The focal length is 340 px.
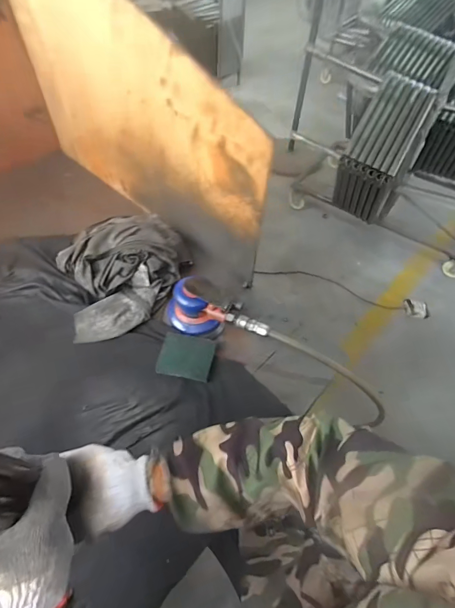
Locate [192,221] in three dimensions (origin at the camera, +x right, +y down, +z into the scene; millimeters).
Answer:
(-69, -165, 687)

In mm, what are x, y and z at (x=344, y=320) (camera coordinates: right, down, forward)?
(514, 73, 1493)

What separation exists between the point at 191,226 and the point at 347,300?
40.46 inches

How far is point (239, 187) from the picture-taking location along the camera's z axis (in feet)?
1.788

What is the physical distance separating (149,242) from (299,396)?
0.390m

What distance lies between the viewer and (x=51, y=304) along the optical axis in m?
0.638

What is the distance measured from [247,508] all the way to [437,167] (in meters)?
1.802

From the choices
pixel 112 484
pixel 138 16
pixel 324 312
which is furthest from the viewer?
pixel 324 312

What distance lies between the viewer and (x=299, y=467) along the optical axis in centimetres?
35.6

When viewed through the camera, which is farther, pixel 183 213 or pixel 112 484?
pixel 183 213

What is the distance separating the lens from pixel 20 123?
83.0 cm

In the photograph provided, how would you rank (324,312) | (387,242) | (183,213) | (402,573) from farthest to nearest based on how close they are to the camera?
(387,242) > (324,312) > (183,213) > (402,573)

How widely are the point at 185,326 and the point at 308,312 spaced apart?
101.4 cm

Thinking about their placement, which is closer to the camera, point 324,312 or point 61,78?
point 61,78

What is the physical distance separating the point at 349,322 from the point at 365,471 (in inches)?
49.81

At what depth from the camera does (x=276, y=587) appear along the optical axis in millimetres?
472

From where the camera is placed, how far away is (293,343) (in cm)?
54.9

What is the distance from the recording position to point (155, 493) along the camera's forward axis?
36.6cm

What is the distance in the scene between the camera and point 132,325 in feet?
1.994

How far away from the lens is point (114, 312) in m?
0.624

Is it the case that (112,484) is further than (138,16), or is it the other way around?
(138,16)

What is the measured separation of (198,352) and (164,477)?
0.229 m

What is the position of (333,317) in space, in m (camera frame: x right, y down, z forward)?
(0.457, 0.057, 1.479)
